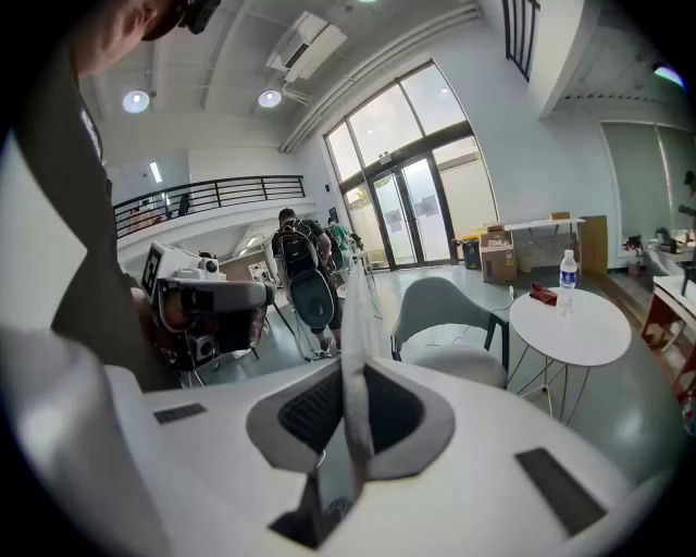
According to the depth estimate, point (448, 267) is 3.23 m from the camera.
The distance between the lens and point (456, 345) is 0.75 m.
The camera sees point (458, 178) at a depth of 2.60 m.
